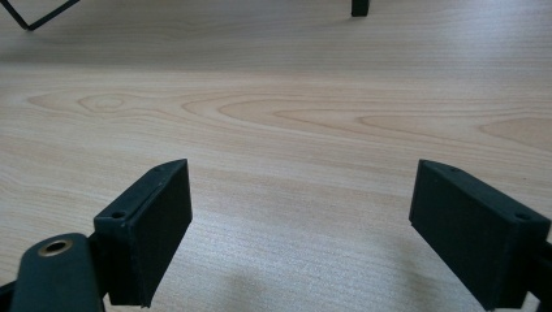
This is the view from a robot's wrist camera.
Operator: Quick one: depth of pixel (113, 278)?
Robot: Roughly 2.7 inches.
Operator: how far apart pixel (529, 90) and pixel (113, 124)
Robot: Roughly 12.5 inches.
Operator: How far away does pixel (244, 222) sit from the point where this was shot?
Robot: Roughly 6.4 inches.
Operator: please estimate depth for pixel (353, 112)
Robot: Roughly 8.2 inches.
